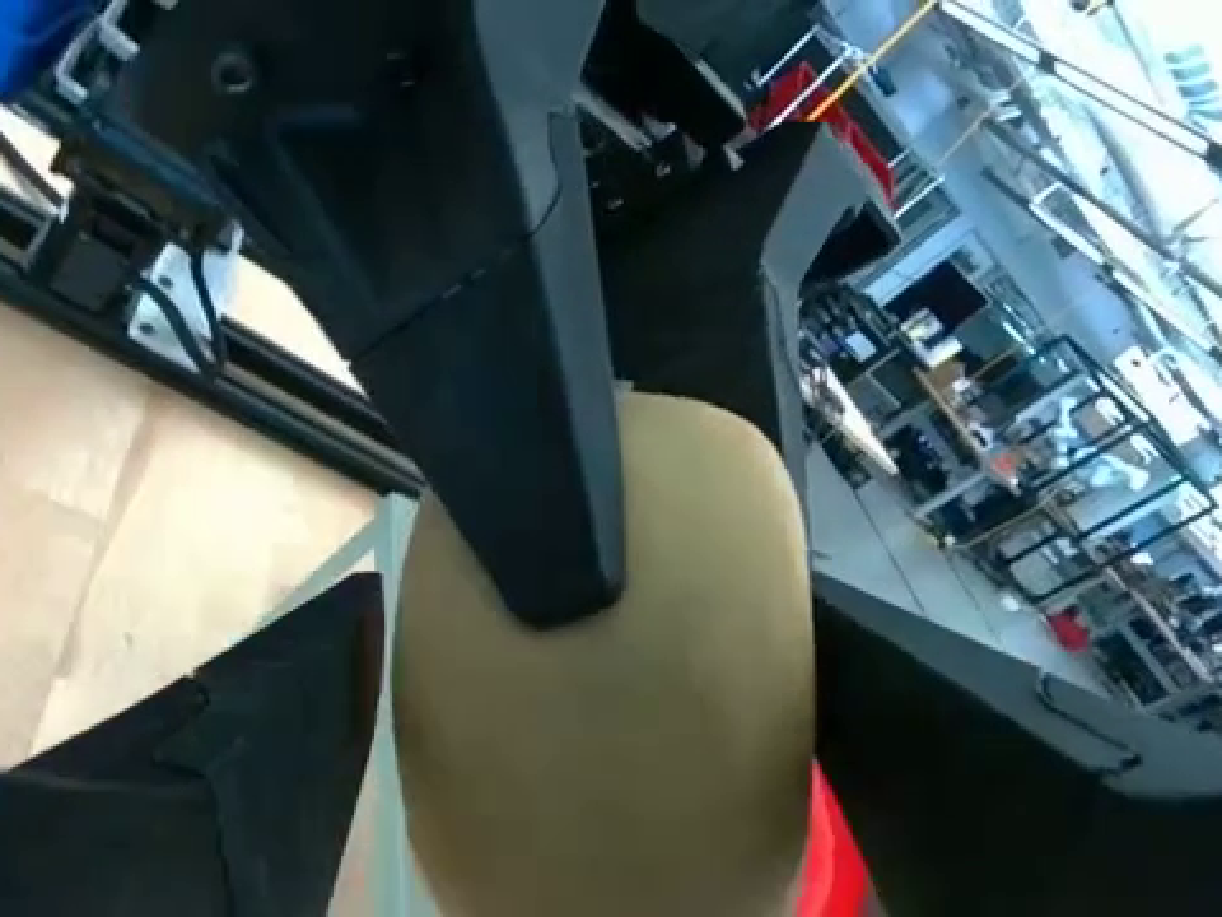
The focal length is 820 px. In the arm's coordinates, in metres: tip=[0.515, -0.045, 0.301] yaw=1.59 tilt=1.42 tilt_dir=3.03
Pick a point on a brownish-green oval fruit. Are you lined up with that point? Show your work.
Brownish-green oval fruit: at (607, 737)
Going straight down, the gripper lands at: (576, 601)
Gap right in the image ≈ -0.002 m
Gap up in the image ≈ -0.025 m
Image right, in the arm's axes = (cos(yaw), sin(yaw)) = (cos(1.59), sin(1.59)) = (-0.019, 1.000)
Image up, in the arm's axes = (-sin(yaw), cos(yaw)) = (-1.000, -0.019)
Move = gap right × image right + gap up × image up = -0.002 × (-0.019, 1.000) + (-0.025) × (-1.000, -0.019) = (0.025, -0.002) m
Target = tip + move = (0.515, -0.045) + (0.025, -0.002) = (0.540, -0.047) m
Length of the move = √(0.025² + (-0.002)²) = 0.025 m
Lined up (within 0.02 m)? 0.025 ≥ 0.02, so no
